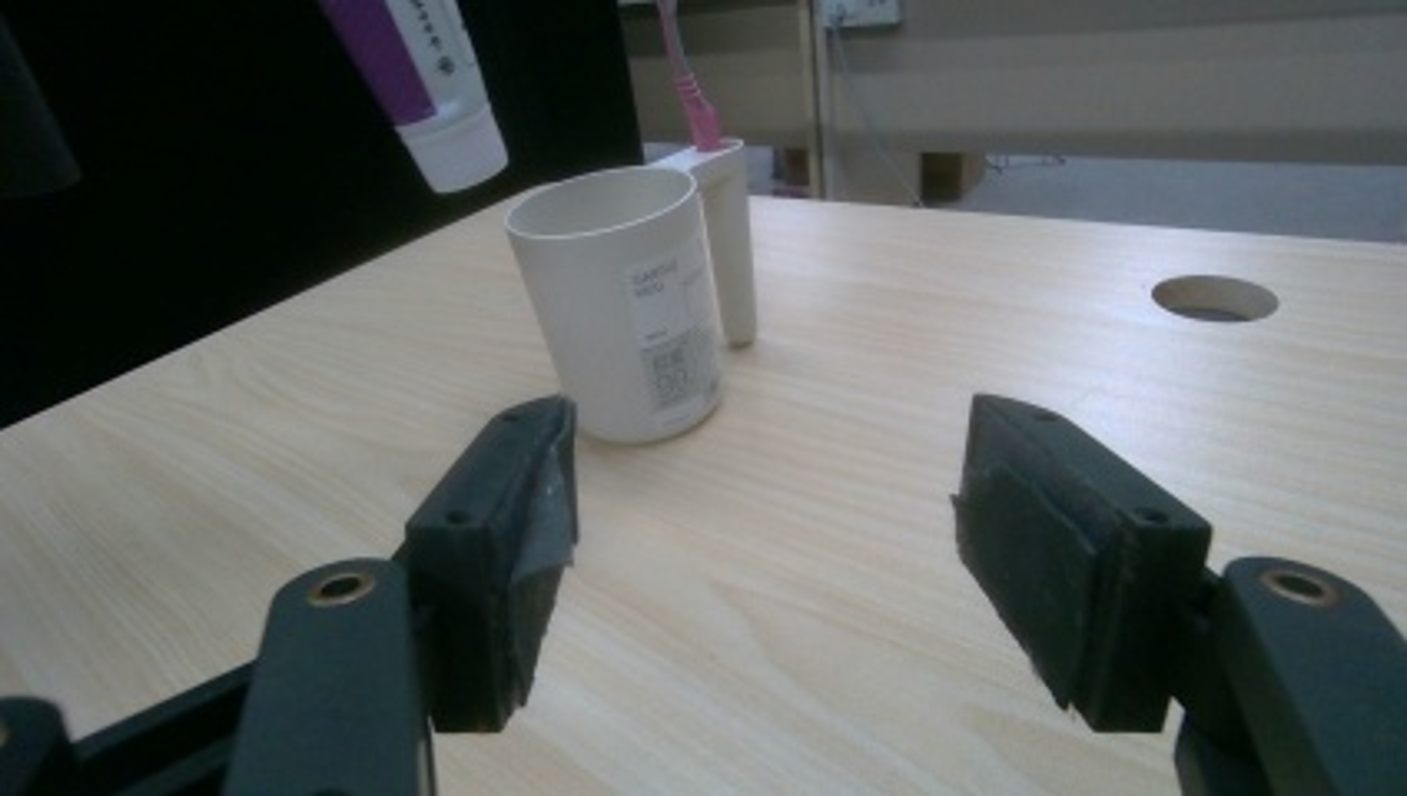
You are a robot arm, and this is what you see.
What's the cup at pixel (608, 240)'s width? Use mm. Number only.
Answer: 69
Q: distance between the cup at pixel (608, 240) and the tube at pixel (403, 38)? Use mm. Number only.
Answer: 85
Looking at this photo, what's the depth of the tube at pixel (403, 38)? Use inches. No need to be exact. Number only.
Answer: 8
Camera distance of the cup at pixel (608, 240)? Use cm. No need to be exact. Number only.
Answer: 25
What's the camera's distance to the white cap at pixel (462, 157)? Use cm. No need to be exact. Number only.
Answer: 22
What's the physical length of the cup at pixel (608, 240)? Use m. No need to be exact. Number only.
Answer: 0.12
